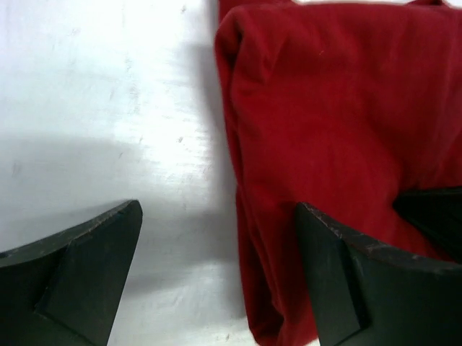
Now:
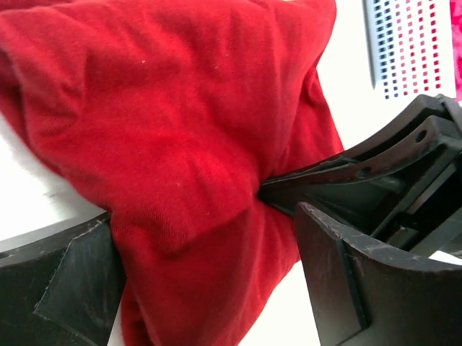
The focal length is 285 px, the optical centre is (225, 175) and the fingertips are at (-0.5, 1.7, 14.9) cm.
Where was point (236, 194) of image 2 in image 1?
[368, 190]
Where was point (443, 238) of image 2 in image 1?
out of view
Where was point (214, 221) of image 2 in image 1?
[336, 206]
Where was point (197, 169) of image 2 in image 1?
[334, 156]
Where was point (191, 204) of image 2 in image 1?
[318, 183]
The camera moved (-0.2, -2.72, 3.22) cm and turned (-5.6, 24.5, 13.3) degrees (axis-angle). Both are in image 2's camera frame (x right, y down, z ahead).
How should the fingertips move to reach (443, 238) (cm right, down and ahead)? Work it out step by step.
In image 1: out of view, so can't triangulate
Depth: about 15.0 cm
Right of the camera: about 11.7 cm
Down from the camera: about 3.4 cm
Offset = (right, down, depth) - fingertips = (11.7, 3.4, 15.0) - (-0.5, 1.7, 14.9) = (12.2, 1.7, 0.1) cm
If I closed now, would that point be between the fingertips? no
